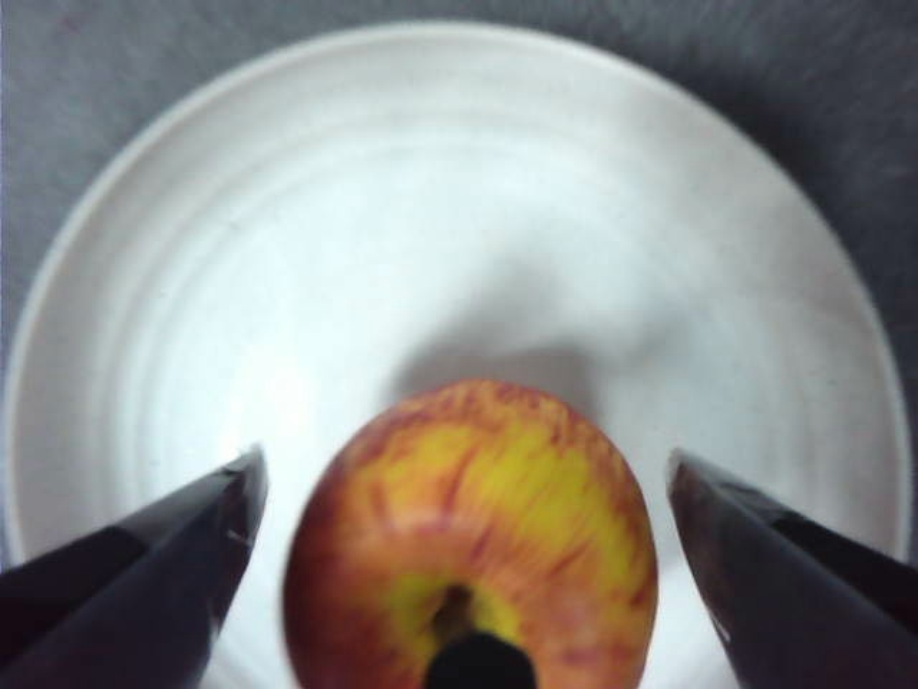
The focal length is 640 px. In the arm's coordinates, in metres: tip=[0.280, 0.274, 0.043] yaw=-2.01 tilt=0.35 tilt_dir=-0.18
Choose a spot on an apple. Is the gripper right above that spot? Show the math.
Apple: at (474, 551)
Going straight down, the gripper lands at: (470, 467)
Gap right in the image ~ 0.004 m
Gap up in the image ~ -0.004 m
Image right, in the arm's axes = (cos(yaw), sin(yaw)) = (cos(-2.01), sin(-2.01)) = (-0.425, -0.905)
Image up, in the arm's axes = (-sin(yaw), cos(yaw)) = (0.905, -0.425)
Move = gap right * image right + gap up * image up = 0.004 * (-0.425, -0.905) + (-0.004) * (0.905, -0.425) = (-0.005, -0.002) m
Goal = tip + move = (0.280, 0.274) + (-0.005, -0.002) = (0.275, 0.272) m
Distance to move = sqrt((-0.005)**2 + (-0.002)**2) = 0.005 m
Lined up (within 0.02 m)? 0.005 < 0.02, so yes
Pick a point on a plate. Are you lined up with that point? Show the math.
Plate: at (432, 216)
Going straight down, the gripper lands at: (470, 467)
Gap right in the image ~ -0.012 m
Gap up in the image ~ 0.056 m
Image right, in the arm's axes = (cos(yaw), sin(yaw)) = (cos(-2.01), sin(-2.01)) = (-0.425, -0.905)
Image up, in the arm's axes = (-sin(yaw), cos(yaw)) = (0.905, -0.425)
Move = gap right * image right + gap up * image up = -0.012 * (-0.425, -0.905) + 0.056 * (0.905, -0.425) = (0.056, -0.013) m
Goal = tip + move = (0.280, 0.274) + (0.056, -0.013) = (0.336, 0.261) m
Distance to move = sqrt(0.056**2 + (-0.013)**2) = 0.057 m
Lined up (within 0.02 m)? 0.057 >= 0.02, so no
